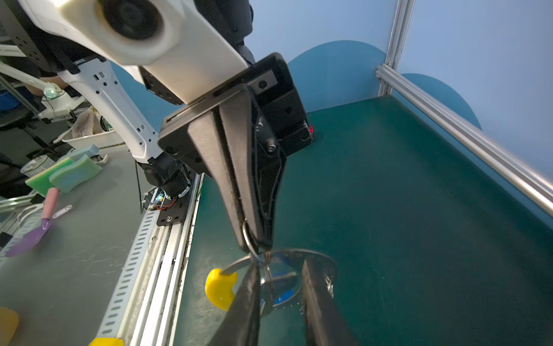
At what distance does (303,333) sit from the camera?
0.205ft

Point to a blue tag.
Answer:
(286, 295)

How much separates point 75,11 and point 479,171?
69.2cm

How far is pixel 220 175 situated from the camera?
106mm

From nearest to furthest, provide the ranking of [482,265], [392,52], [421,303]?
[421,303], [482,265], [392,52]

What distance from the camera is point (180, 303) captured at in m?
0.36

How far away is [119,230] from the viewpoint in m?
0.50

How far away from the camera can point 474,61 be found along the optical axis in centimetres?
46.1

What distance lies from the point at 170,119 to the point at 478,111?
667 millimetres

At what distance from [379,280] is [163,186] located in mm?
514

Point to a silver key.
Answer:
(279,278)

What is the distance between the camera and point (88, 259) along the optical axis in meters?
0.45

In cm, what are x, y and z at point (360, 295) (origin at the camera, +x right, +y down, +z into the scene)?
(14.3, 22.3, 33.6)

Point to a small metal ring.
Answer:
[251, 247]

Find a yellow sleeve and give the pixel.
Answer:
[219,287]

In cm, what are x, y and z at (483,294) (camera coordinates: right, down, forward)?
(33.2, 20.7, 31.3)

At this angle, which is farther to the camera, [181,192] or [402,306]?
[181,192]

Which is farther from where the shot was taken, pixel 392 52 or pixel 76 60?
pixel 392 52

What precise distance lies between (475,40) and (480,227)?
39.6 centimetres

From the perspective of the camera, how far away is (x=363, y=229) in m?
0.41

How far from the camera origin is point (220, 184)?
10.5 cm
